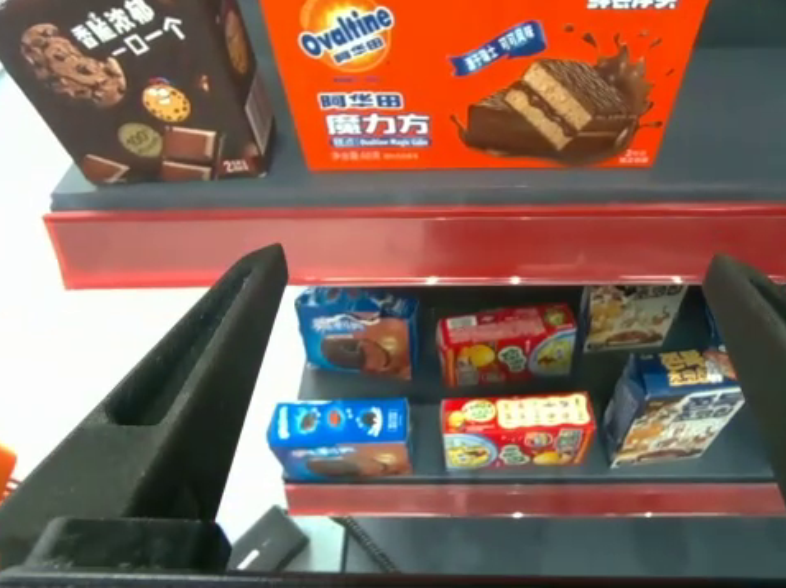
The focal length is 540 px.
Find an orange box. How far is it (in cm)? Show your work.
Position in the image: (485, 79)
Edges: (285, 83), (679, 83)
Span in the image = 679 − 285 = 394 px
Actual span ≈ 17.0 cm
Depth = focal length × actual span / span in the image = 540 × 17.0 / 394 = 23.3 cm
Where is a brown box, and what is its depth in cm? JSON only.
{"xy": [122, 79], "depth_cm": 22.4}
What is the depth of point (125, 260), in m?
0.266
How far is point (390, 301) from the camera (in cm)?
56.2
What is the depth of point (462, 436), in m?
0.520
